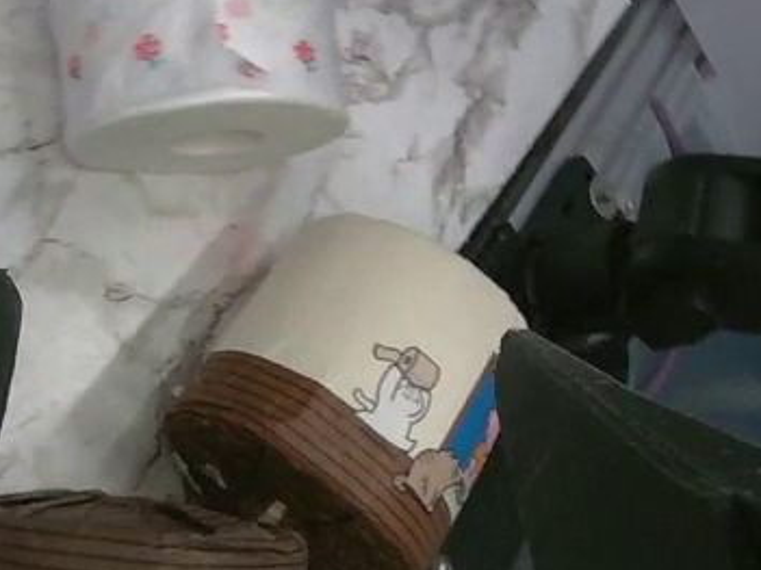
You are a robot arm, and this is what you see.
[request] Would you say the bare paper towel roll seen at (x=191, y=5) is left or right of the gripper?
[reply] left
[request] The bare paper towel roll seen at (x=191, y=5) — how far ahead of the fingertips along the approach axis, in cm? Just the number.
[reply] 15.1
